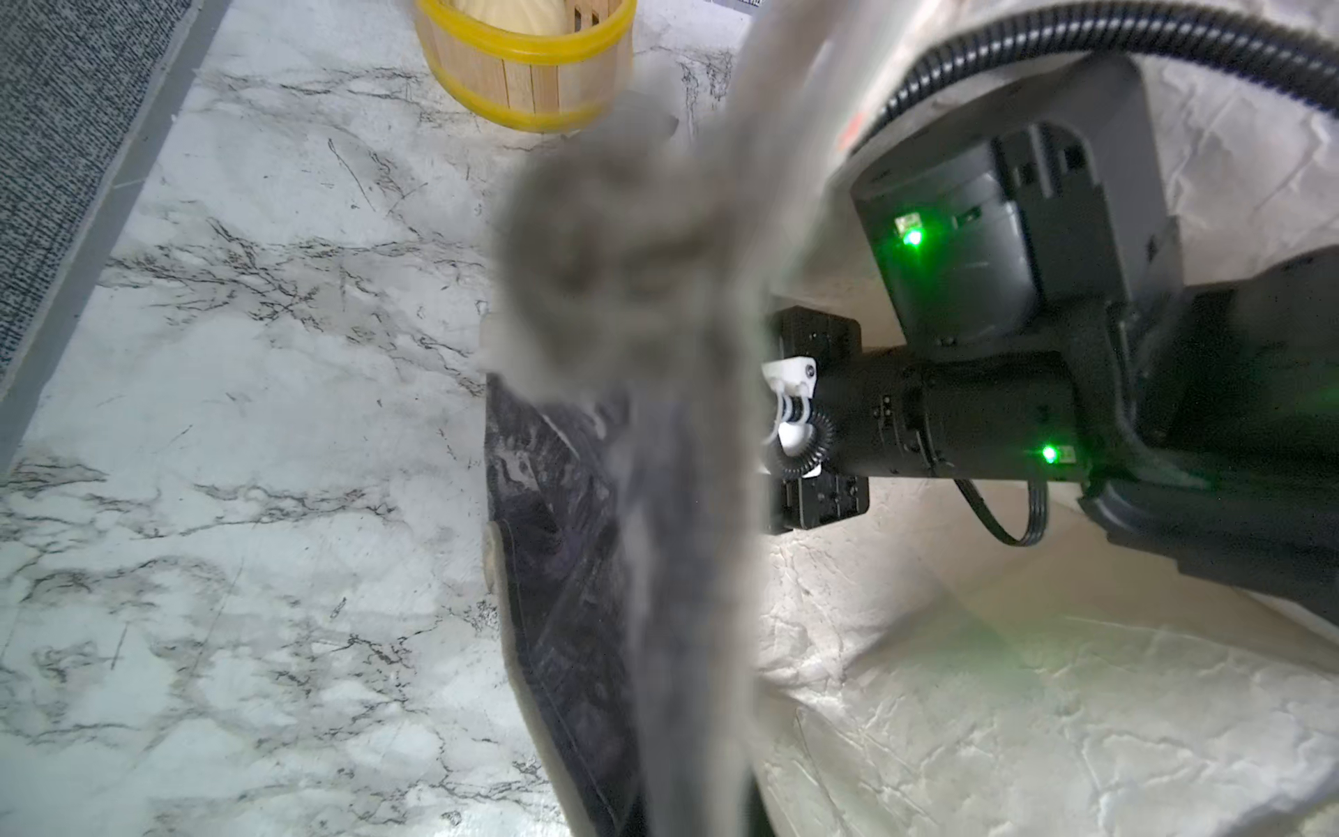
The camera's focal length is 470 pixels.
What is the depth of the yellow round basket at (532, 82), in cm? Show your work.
Actual span ≈ 14.4 cm
Edges: (429, 65), (630, 65)
Span in the image = 630 − 429 = 201 px
Depth = focal length × actual span ÷ span in the image = 470 × 14.4 ÷ 201 = 33.7 cm
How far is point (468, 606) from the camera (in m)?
0.266
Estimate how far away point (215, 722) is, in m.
0.229
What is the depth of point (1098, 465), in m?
0.123
